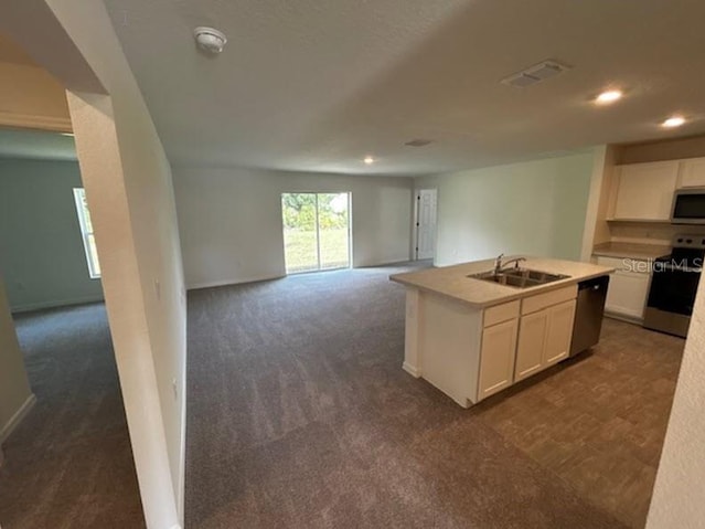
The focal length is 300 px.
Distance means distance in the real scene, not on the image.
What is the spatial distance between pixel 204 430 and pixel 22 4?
231 cm

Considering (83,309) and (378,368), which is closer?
(378,368)

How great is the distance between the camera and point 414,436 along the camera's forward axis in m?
2.04

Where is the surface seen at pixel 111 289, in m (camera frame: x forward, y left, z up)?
(1.14, 0.90, -0.10)

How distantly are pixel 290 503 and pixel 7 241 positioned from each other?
5.75 m

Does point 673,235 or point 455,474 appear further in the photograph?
point 673,235

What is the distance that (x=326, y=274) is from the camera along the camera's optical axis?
6.68 m

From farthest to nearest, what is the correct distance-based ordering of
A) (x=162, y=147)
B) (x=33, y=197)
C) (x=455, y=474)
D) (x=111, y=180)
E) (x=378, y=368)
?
(x=33, y=197)
(x=162, y=147)
(x=378, y=368)
(x=455, y=474)
(x=111, y=180)

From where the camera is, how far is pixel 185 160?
4638mm

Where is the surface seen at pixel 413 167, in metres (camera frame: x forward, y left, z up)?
(5.75, -1.15, 1.83)

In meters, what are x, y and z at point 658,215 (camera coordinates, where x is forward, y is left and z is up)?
(3.68, -3.71, 0.59)

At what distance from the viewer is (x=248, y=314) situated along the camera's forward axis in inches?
172

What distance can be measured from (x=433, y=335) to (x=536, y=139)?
261cm

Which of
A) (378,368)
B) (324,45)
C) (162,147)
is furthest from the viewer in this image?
(162,147)

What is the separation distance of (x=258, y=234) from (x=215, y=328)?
2.71m

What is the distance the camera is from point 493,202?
5.95 meters

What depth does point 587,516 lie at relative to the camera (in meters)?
1.52

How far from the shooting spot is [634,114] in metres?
2.52

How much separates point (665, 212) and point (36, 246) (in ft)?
28.3

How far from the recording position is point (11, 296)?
4642mm

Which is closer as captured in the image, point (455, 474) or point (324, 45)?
point (324, 45)

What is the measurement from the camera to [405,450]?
1.93 meters

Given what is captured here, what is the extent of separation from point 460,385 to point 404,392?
0.46 metres
